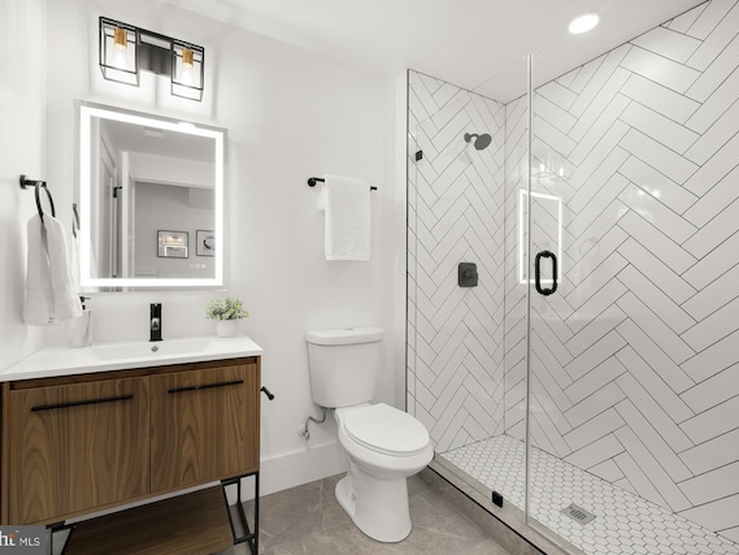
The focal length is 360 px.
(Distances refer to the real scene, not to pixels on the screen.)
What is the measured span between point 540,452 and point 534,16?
2.39 m

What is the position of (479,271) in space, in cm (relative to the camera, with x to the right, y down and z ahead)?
(72, -4, 235)

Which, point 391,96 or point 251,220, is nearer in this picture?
point 251,220

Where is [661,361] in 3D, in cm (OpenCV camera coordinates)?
(144, 42, 177)

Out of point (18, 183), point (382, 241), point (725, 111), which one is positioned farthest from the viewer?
point (382, 241)

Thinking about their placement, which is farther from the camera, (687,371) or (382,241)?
(382,241)

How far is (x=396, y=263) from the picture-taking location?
7.59ft

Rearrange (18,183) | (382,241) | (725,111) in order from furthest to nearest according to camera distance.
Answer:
(382,241) → (725,111) → (18,183)

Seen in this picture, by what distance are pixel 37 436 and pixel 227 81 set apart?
168 centimetres

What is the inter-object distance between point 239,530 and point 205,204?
1.51 metres

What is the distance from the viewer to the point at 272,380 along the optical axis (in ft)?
6.33

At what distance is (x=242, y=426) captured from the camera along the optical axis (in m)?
1.40

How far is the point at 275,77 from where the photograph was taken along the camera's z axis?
197cm

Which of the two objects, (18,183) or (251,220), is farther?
(251,220)

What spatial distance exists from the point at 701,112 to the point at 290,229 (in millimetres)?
2012

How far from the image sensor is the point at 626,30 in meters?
1.80

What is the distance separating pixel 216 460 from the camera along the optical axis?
1356mm

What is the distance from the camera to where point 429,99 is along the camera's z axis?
90.5 inches

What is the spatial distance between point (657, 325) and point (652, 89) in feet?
3.82

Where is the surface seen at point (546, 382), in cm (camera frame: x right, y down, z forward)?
(107, 64, 217)

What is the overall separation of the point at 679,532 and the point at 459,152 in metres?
2.19

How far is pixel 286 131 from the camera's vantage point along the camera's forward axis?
1.99 m

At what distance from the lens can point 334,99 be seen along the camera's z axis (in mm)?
2145
